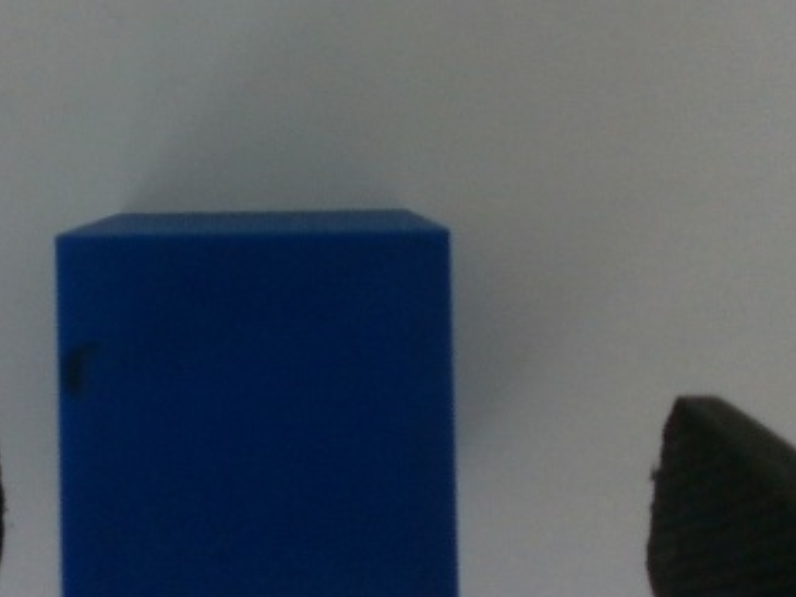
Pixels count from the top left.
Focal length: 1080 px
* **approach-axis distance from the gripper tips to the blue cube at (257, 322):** 2 cm
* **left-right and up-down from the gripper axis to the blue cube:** left: 1 cm, up: 1 cm
